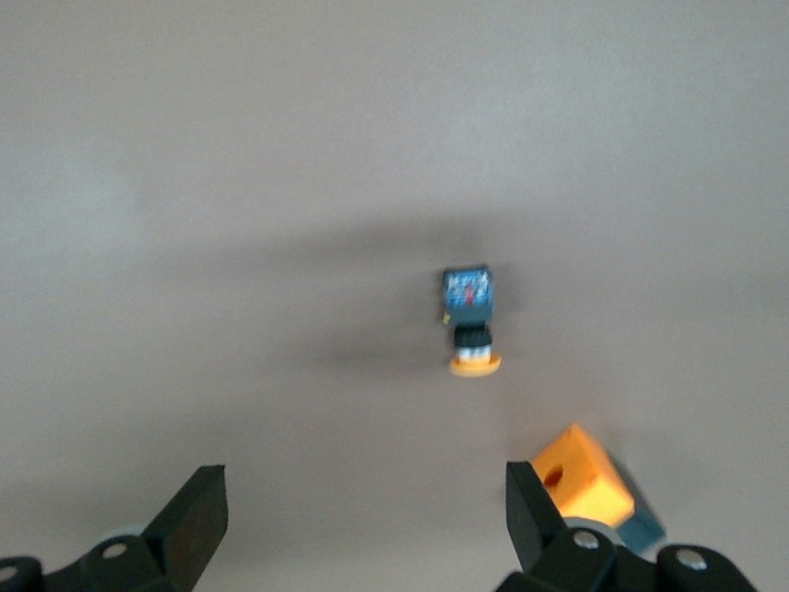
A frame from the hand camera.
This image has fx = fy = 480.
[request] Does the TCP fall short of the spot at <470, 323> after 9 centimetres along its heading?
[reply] Yes.
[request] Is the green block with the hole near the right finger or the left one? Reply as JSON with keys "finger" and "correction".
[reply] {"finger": "right", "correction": "the block with the hole is orange, not green"}
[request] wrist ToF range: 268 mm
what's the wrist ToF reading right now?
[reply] 268 mm
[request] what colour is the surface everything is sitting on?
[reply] Plain grey
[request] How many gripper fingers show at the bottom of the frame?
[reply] Two gripper fingers are visible.
